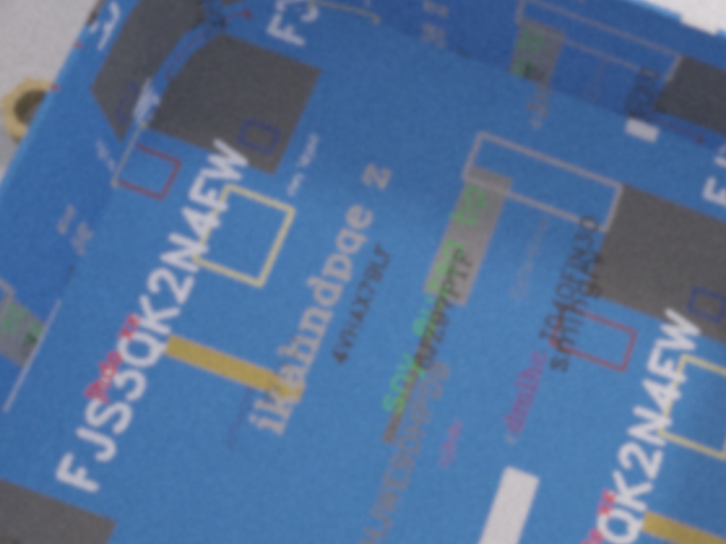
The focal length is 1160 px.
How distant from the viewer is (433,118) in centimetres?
37.5

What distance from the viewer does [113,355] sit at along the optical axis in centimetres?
35.6

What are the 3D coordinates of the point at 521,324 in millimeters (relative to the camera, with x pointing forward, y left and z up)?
(357, -49, -16)

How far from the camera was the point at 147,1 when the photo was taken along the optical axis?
33.4cm

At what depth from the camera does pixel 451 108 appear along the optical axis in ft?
1.234

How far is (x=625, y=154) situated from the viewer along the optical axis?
0.371 meters

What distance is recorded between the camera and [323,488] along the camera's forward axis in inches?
13.57

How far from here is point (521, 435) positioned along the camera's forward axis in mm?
348

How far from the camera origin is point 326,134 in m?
0.374

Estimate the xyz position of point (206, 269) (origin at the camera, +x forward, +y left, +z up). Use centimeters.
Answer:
(36.3, 4.7, 0.1)
